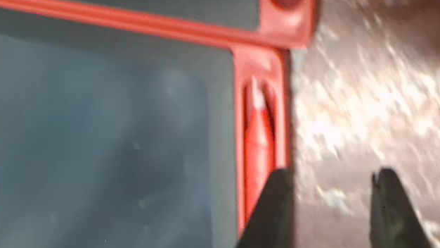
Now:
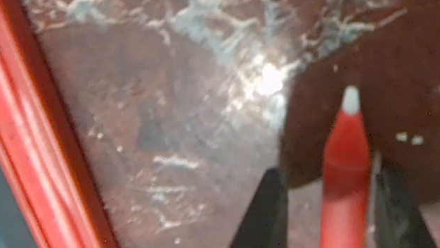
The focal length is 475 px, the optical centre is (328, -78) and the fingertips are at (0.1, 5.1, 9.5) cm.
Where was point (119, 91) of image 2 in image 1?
out of view
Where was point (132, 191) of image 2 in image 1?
out of view
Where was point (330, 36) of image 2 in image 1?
out of view
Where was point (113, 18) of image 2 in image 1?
[353, 211]
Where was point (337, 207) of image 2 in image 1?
out of view
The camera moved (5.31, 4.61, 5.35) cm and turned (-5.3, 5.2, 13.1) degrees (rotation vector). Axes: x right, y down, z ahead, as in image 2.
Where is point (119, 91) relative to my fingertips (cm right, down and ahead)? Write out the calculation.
Same point in image 1: out of view, so can't triangulate
Depth by eye ≈ 9.9 cm
Right of the camera ≈ -4.4 cm
Down from the camera ≈ 3.3 cm
Offset = (right, down, depth) - fingertips = (-4.4, 3.3, 9.9) - (0.1, 5.1, 9.5) = (-4.5, -1.8, 0.4) cm
Between the fingers? maybe
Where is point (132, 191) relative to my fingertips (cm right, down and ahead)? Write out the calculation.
Same point in image 1: out of view, so can't triangulate
Depth by eye ≈ 10.8 cm
Right of the camera ≈ -4.5 cm
Down from the camera ≈ 5.7 cm
Offset = (right, down, depth) - fingertips = (-4.5, 5.7, 10.8) - (0.1, 5.1, 9.5) = (-4.6, 0.6, 1.3) cm
Between the fingers? maybe
